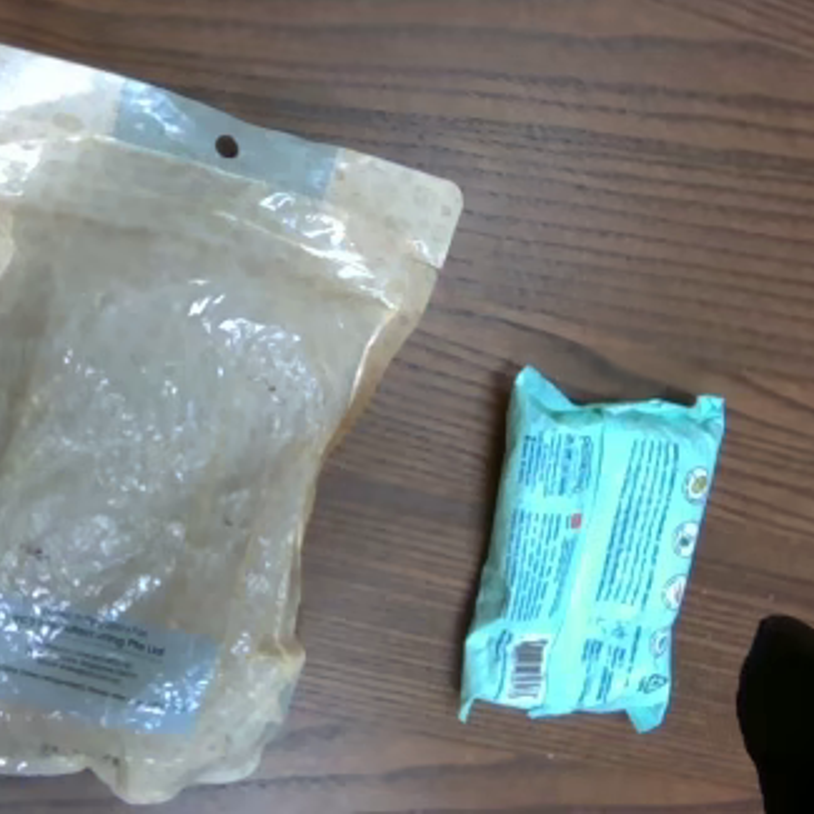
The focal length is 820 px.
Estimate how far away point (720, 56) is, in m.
0.298
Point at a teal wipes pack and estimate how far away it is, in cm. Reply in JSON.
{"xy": [609, 462], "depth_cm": 27.5}
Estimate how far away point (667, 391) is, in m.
0.306
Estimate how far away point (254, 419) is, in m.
0.253
